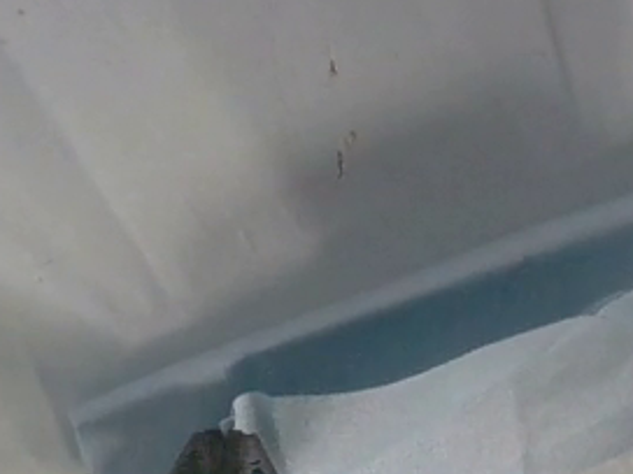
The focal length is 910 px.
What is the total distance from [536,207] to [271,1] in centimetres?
6.7

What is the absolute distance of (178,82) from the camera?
145mm

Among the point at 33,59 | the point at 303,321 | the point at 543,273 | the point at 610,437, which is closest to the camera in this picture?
the point at 33,59

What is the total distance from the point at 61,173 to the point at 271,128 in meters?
0.035

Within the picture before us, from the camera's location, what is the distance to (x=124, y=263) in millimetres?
148

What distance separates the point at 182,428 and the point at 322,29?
72 mm

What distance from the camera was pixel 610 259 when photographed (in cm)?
19.2

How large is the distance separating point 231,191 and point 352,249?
2.6cm

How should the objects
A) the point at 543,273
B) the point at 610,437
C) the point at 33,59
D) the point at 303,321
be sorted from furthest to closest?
1. the point at 610,437
2. the point at 543,273
3. the point at 303,321
4. the point at 33,59

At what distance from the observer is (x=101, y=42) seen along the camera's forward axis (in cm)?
13.8

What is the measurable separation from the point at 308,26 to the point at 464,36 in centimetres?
3.0

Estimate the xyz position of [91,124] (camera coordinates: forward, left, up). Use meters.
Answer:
(0.140, 0.035, 0.017)

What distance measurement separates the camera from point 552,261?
0.185 metres

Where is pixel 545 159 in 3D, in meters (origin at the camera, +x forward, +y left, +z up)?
(0.179, -0.043, 0.014)

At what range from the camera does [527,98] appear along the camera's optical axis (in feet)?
0.570

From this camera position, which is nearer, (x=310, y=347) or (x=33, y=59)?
(x=33, y=59)

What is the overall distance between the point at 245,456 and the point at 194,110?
0.184 ft

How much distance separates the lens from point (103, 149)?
5.59 inches

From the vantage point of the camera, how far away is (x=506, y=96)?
172 mm

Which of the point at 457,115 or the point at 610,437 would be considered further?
the point at 610,437

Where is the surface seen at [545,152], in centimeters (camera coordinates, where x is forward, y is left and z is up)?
(17.9, -4.3, 1.6)

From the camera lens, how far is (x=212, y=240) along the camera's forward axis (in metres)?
0.154
